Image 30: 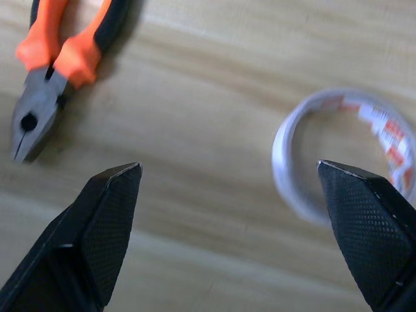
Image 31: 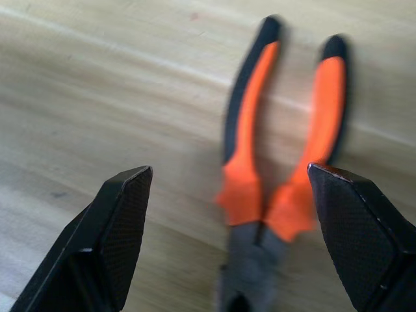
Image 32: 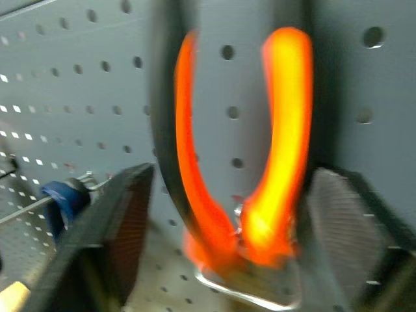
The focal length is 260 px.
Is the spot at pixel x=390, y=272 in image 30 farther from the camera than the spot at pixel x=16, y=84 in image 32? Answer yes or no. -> no
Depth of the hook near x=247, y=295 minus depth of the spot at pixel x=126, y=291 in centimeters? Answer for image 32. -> roughly 7.5 cm
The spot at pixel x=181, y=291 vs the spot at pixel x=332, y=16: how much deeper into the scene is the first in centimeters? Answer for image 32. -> roughly 11.4 cm
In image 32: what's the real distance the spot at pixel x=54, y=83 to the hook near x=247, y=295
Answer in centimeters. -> roughly 17.8 cm
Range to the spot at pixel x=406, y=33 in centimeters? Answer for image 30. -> roughly 19.0 cm
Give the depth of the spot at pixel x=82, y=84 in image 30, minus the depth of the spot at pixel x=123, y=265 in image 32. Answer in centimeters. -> 9.1 cm
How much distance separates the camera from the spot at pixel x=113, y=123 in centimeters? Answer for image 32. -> roughly 15.5 cm
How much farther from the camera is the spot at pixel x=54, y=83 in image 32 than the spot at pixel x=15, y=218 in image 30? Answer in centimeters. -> 2.3 cm
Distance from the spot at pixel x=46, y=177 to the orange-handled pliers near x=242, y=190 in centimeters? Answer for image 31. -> roughly 10.0 cm
